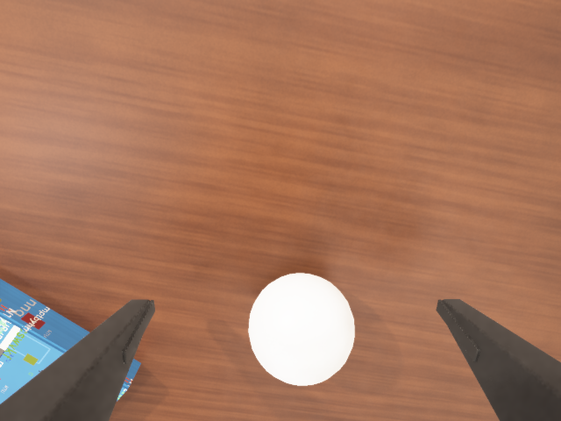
I'm trying to figure out if the ball located at (301,329) or the spot at pixel (268,231) is closer to the camera. Which?
The ball located at (301,329).
Let me check the distance from the spot at pixel (233,119) to the ball located at (301,329).
Around 3.0 inches.
how far away is the spot at pixel (538,201) from the spot at pixel (212,381)
Around 6.4 inches.
what is distance of the spot at pixel (539,199) to the camera
Around 5.2 inches.
From where the camera is, is the spot at pixel (37,317) the more distant one compared to the spot at pixel (212,381)? Answer yes or no.
No.
